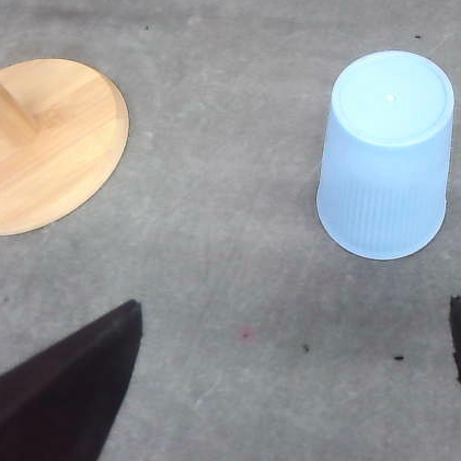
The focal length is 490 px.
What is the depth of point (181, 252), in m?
0.32
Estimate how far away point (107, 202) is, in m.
0.35
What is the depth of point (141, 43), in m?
0.41
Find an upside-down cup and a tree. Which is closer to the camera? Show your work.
Upside-down cup: at (385, 154), depth ≈ 22.5 cm
Tree: at (30, 145), depth ≈ 35.9 cm
Depths: 22.5 < 35.9
Closer: upside-down cup
